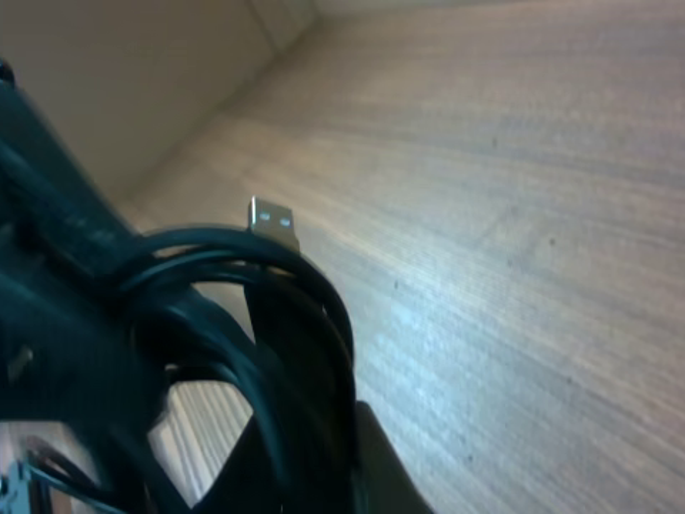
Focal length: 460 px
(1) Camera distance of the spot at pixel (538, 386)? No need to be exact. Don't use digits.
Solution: Twenty-eight centimetres
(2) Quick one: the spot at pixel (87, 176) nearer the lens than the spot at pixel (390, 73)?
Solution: Nope
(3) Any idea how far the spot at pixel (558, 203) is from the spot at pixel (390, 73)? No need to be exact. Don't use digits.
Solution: Thirty-four centimetres
